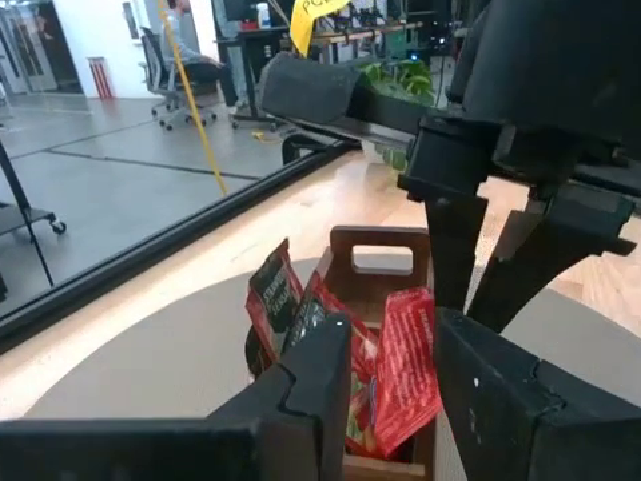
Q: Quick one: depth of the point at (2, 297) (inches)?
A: 80.0 in, roughly.
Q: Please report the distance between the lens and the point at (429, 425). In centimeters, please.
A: Roughly 16.2 cm.
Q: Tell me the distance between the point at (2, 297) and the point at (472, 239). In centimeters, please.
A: approx 241.8 cm
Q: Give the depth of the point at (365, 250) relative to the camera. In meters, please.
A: It's about 0.308 m away.
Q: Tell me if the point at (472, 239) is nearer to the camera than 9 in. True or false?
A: True
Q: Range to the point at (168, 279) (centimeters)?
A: Estimated at 38.0 cm.
